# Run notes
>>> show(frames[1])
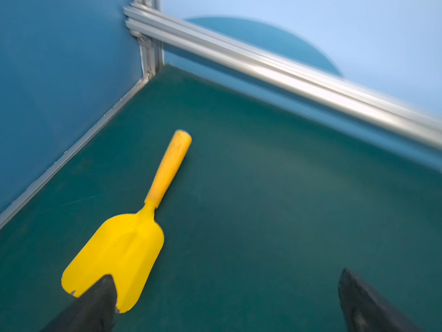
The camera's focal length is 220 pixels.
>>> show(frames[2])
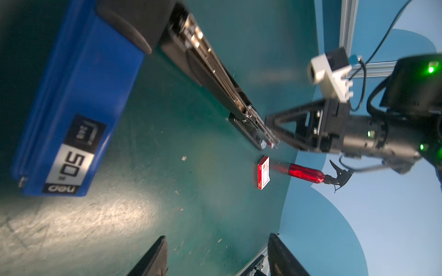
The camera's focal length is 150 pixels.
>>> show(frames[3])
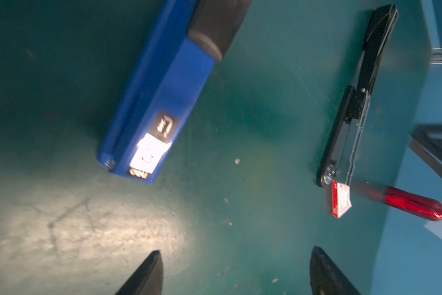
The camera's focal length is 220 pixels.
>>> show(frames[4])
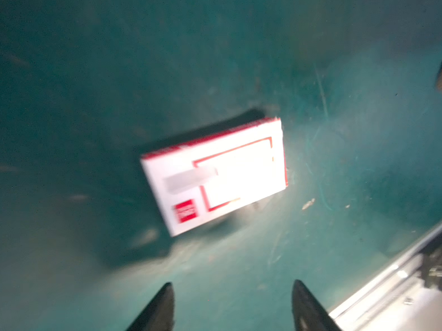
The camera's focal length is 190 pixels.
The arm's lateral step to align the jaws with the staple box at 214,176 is 8 mm left.
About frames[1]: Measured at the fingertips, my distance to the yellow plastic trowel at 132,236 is 168 mm.
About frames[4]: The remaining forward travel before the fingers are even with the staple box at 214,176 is 24 mm.
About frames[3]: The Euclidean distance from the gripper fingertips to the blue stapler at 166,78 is 88 mm.
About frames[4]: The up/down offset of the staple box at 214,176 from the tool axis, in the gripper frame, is 45 mm up.
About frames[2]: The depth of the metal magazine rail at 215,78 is 147 mm.
